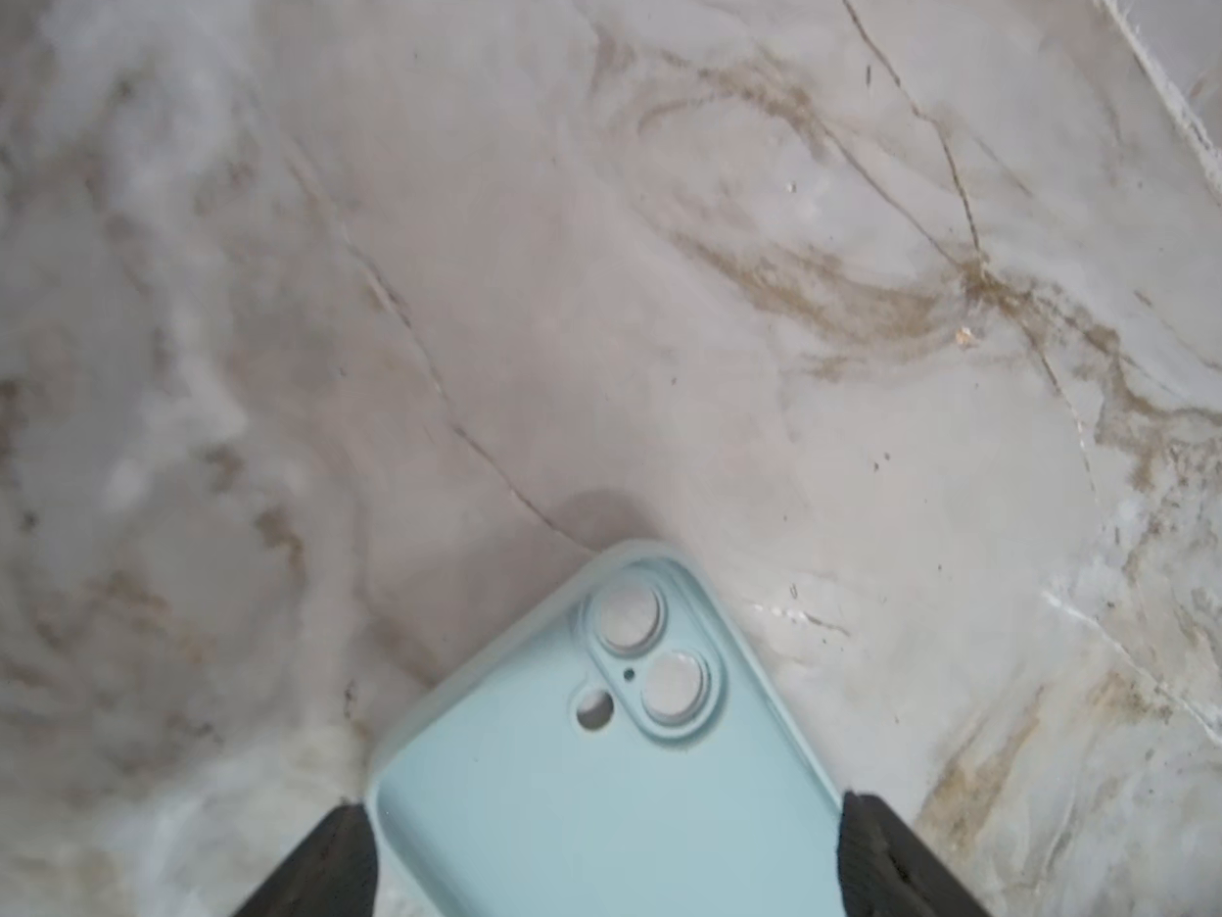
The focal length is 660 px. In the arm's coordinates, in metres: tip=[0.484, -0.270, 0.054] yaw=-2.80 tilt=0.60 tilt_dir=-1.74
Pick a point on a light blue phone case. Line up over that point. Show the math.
Light blue phone case: at (615, 858)
Going straight down, the gripper lands at: (540, 749)
Offset right in the picture ≈ 0.016 m
Offset up in the picture ≈ -0.023 m
Picture right, in the arm's axes = (cos(yaw), sin(yaw)) = (cos(-2.80), sin(-2.80)) = (-0.942, -0.335)
Picture up, in the arm's axes = (-sin(yaw), cos(yaw)) = (0.335, -0.942)
Move = offset right × picture right + offset up × picture up = 0.016 × (-0.942, -0.335) + (-0.023) × (0.335, -0.942) = (-0.023, 0.016) m
Target = tip + move = (0.484, -0.270) + (-0.023, 0.016) = (0.461, -0.254) m
Distance to move = √((-0.023)² + 0.016²) = 0.028 m
Lined up to begin with (within 0.02 m)? 0.028 ≥ 0.02, so no
